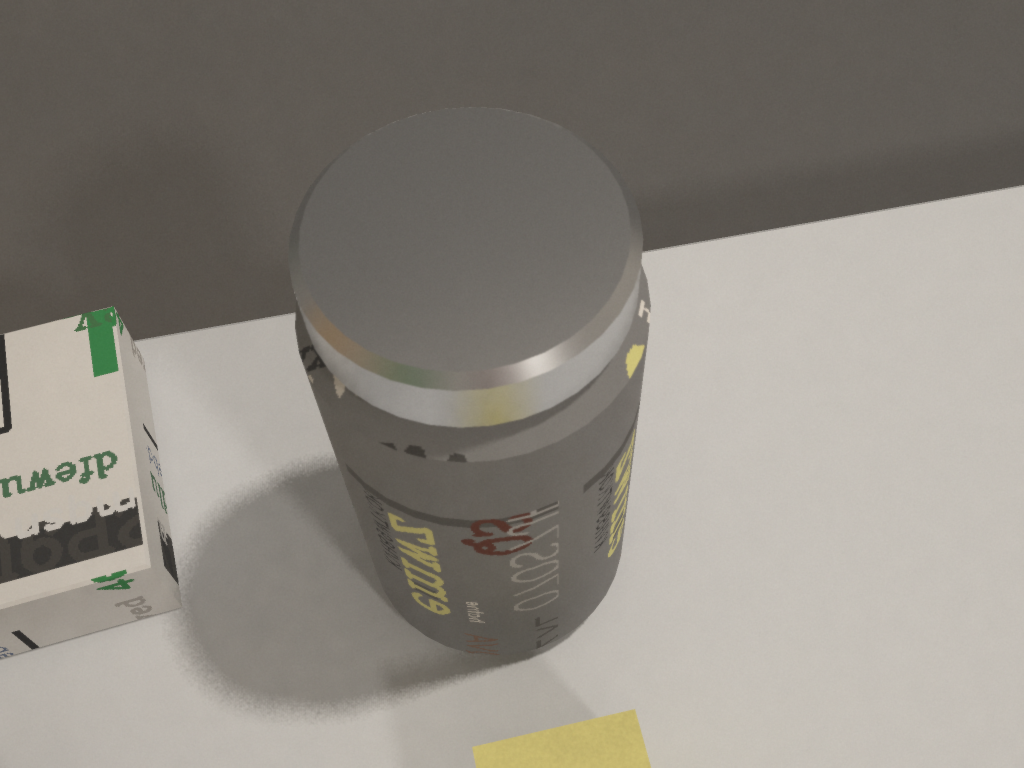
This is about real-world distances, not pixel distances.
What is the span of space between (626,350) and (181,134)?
0.26m

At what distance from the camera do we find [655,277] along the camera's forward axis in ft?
1.07

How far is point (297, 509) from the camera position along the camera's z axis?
11.54 inches

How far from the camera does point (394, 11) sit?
1.214ft

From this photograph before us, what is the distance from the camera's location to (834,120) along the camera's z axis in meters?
0.46

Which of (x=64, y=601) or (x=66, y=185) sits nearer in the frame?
(x=64, y=601)

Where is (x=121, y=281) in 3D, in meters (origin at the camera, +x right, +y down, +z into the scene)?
(-0.152, -0.040, 0.456)

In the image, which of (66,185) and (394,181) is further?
(66,185)

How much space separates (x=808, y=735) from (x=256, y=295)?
301 millimetres

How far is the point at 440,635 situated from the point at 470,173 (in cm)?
11.8

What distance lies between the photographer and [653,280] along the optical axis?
0.33 meters

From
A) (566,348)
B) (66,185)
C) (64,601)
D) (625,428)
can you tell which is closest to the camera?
(566,348)

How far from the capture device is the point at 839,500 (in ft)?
0.95

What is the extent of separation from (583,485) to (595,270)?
0.04 metres

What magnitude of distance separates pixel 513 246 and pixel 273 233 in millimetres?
288

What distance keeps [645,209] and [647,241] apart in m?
0.02

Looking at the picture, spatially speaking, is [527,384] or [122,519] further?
[122,519]

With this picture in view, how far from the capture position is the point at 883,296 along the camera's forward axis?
32.0 centimetres

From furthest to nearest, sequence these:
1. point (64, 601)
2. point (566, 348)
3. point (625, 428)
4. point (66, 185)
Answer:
point (66, 185)
point (64, 601)
point (625, 428)
point (566, 348)

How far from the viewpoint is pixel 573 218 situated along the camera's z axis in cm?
18.2

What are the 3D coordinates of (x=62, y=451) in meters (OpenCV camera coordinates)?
(-0.105, 0.016, 0.273)

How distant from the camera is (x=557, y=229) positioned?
0.18 meters

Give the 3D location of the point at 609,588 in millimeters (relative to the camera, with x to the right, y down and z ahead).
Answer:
(23, 49, 280)
